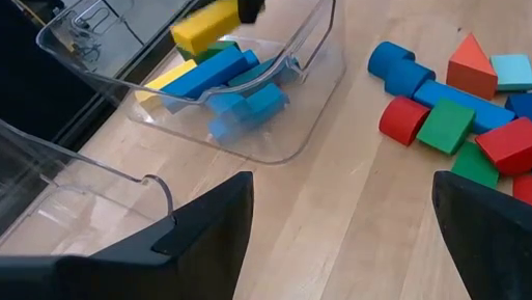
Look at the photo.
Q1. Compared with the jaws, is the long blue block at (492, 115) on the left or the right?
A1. Hmm, right.

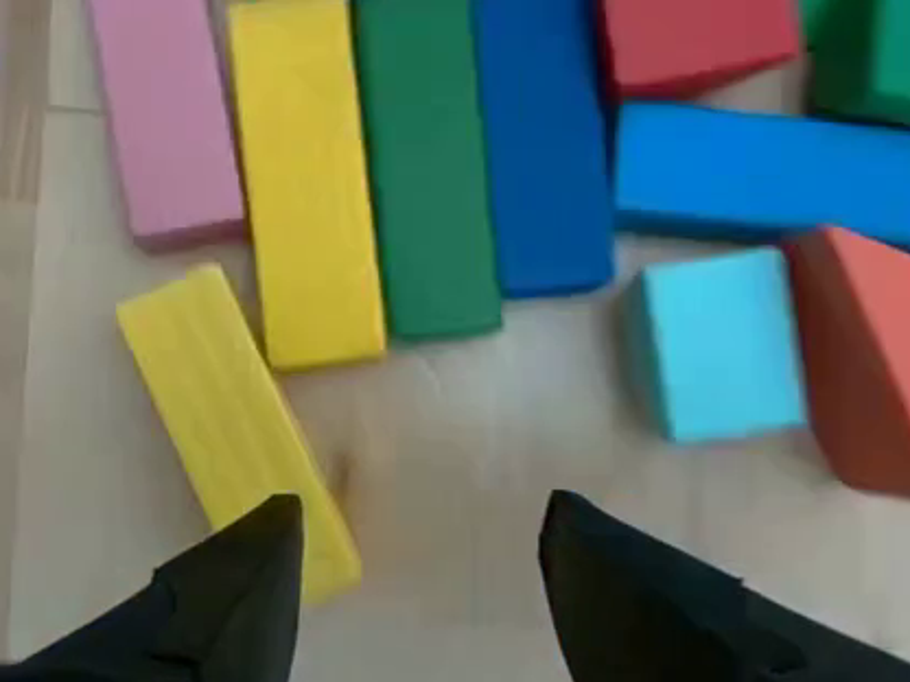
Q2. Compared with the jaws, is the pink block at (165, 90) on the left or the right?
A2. Hmm, left.

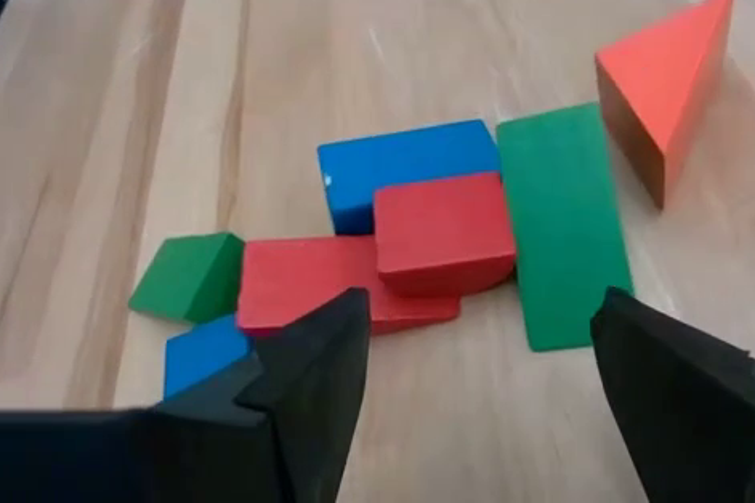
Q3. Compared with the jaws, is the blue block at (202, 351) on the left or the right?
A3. Hmm, left.

